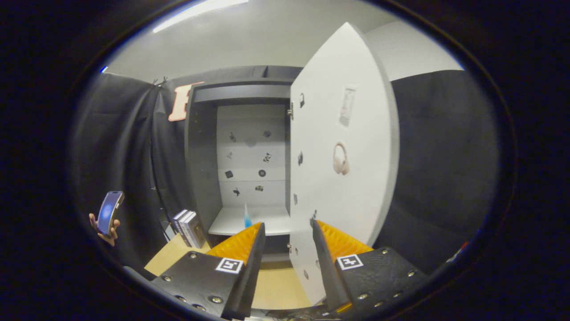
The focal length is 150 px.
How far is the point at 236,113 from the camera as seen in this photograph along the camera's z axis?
657 millimetres

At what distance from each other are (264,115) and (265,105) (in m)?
0.058

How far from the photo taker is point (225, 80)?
369mm

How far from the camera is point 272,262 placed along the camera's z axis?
1.654 feet

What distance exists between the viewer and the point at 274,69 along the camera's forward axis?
2.844ft

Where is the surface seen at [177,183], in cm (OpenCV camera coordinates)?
(-78.1, 13.9, 81.6)

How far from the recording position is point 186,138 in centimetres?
36.7

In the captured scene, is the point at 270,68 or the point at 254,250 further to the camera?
the point at 270,68

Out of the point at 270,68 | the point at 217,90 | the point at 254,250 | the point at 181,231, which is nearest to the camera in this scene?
the point at 254,250

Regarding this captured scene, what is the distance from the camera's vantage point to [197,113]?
1.367 feet

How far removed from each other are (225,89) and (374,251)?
537 mm

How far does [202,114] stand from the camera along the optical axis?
458 millimetres

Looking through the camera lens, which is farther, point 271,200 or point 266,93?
point 271,200

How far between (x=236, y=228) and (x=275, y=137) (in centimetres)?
50.9

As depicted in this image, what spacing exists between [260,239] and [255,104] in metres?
0.708

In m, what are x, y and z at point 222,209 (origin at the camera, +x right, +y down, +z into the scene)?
(-0.326, 0.249, 0.652)

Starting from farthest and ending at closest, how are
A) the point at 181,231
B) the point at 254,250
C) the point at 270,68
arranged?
the point at 270,68
the point at 181,231
the point at 254,250

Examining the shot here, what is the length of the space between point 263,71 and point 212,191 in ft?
3.169

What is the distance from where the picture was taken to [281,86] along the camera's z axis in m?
0.415

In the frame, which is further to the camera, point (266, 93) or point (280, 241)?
point (280, 241)

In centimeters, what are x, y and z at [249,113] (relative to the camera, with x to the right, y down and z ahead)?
(-19.1, -29.9, 66.7)

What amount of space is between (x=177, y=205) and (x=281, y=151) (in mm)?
927

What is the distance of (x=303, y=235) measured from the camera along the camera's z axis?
359 mm
